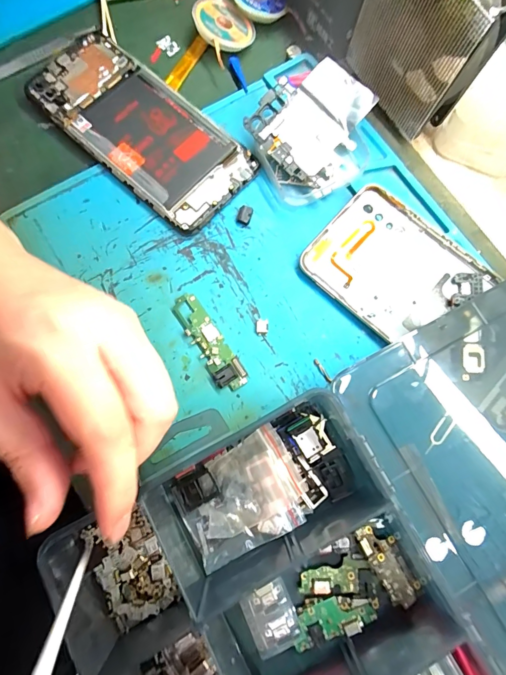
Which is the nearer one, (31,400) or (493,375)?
(31,400)

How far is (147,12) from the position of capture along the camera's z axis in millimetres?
277

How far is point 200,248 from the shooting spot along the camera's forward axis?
0.236 m

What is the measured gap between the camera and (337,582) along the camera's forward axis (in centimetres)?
19.0

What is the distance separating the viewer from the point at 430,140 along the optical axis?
0.262 metres

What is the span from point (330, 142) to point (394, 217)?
0.064 metres

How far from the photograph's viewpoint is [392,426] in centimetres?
20.9

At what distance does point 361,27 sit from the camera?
0.235 m

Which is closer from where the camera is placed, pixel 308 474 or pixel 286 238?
pixel 308 474

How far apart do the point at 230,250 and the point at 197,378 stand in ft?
0.278

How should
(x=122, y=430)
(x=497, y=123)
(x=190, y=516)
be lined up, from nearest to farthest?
(x=122, y=430) → (x=190, y=516) → (x=497, y=123)

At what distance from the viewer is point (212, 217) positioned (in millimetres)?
238

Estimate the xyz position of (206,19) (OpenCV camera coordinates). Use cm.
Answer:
(-3.2, -22.3, 25.6)

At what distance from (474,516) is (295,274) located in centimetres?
17.3

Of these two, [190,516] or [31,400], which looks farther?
[190,516]

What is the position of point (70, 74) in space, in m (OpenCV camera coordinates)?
(-0.124, -0.179, 0.248)

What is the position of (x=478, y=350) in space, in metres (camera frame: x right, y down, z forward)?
(0.134, 0.008, 0.218)

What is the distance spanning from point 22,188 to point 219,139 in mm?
134

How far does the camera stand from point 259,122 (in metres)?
0.236

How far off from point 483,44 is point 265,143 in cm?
12.4

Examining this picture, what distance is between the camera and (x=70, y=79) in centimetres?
24.8

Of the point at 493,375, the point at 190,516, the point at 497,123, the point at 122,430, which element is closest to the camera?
the point at 122,430

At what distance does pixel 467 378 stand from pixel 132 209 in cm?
23.4
